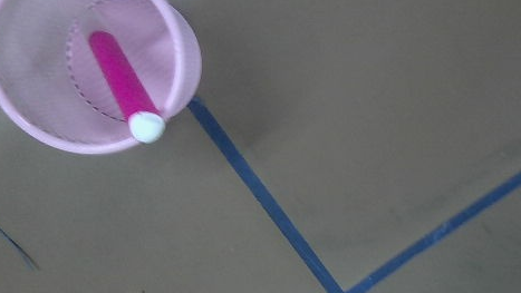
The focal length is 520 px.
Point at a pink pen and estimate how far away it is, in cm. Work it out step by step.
Pixel: (147, 126)
Edges: (112, 92), (137, 77)
Apparent span = √((137 - 112)² + (92 - 77)²) = 29 px
Actual span ≈ 1.4 cm
Depth = focal length · actual span / apparent span = 520 · 1.4 / 29 = 25.1 cm
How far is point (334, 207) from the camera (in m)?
0.371
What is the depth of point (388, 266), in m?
0.387
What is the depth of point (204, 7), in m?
0.327
